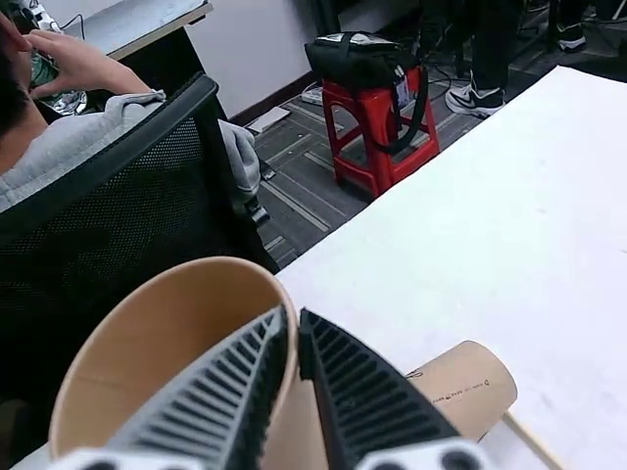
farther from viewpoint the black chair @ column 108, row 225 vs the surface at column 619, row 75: surface at column 619, row 75
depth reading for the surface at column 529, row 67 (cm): 205.0
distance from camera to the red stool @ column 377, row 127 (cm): 150.7
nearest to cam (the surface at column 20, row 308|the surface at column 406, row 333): surface at column 406, row 333
